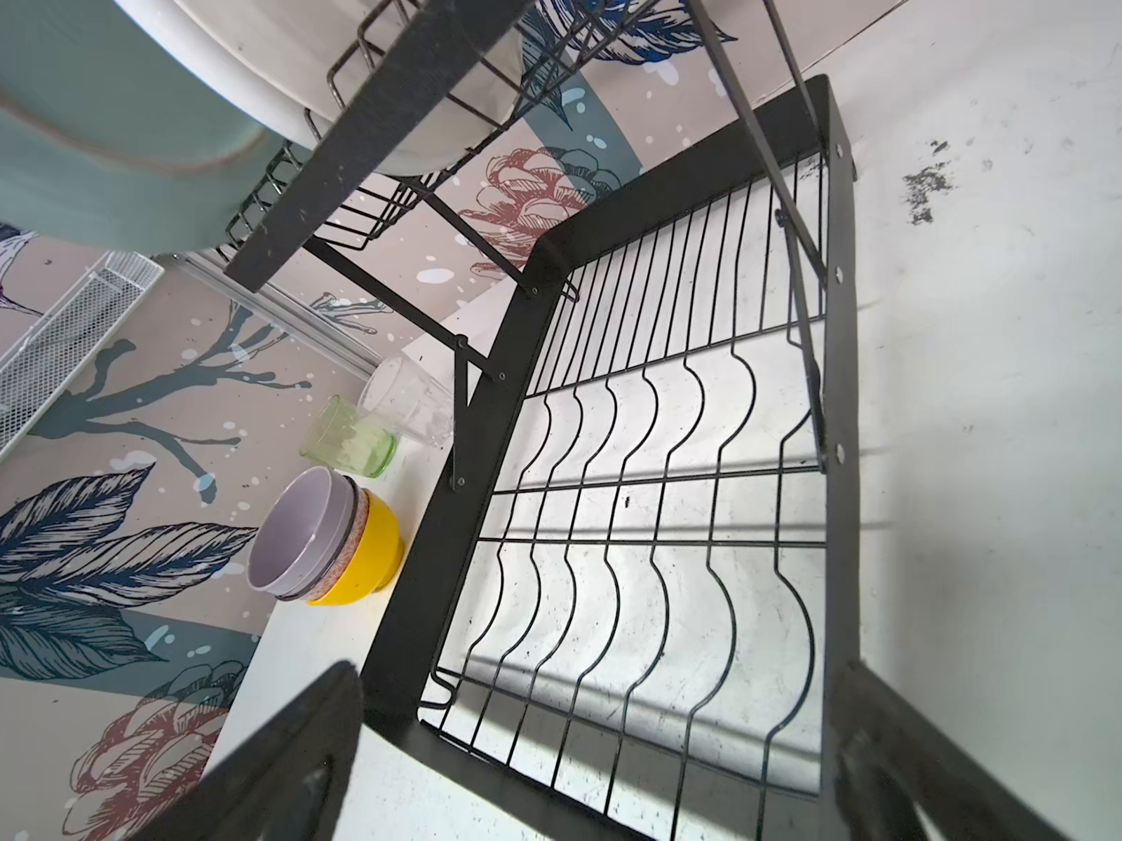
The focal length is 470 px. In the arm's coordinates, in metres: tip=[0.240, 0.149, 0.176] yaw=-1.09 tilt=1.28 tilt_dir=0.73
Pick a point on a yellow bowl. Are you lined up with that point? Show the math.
Yellow bowl: at (376, 558)
Where the gripper would land if lowered straight down: (849, 766)
Error right in the image ~ -0.371 m
Error up in the image ~ 0.181 m
Image right, in the arm's axes = (cos(yaw), sin(yaw)) = (cos(-1.09), sin(-1.09)) = (0.462, -0.887)
Image up, in the arm's axes = (-sin(yaw), cos(yaw)) = (0.887, 0.462)
Move = error right * image right + error up * image up = -0.371 * (0.462, -0.887) + 0.181 * (0.887, 0.462) = (-0.011, 0.413) m
Target = tip + move = (0.240, 0.149) + (-0.011, 0.413) = (0.229, 0.562) m
Length of the move = sqrt((-0.011)**2 + 0.413**2) = 0.413 m
Lined up (within 0.02 m)? 0.413 >= 0.02, so no
